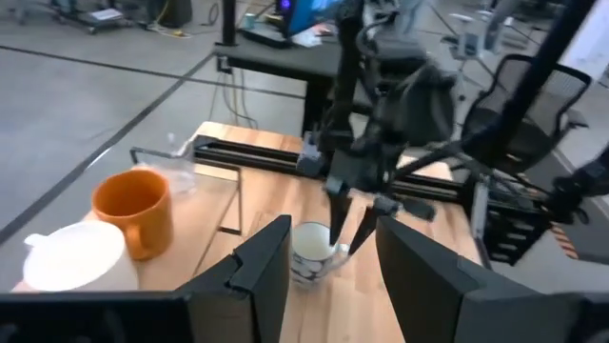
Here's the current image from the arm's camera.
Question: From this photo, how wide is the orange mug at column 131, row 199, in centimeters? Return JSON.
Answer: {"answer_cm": 7.8}

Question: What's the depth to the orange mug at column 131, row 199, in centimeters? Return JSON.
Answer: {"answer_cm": 42.4}

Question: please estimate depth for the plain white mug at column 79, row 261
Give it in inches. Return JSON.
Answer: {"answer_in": 12.0}

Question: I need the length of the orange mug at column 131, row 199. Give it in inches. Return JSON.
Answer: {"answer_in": 4.6}

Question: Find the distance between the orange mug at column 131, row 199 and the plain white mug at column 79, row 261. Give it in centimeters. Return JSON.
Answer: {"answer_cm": 13.1}

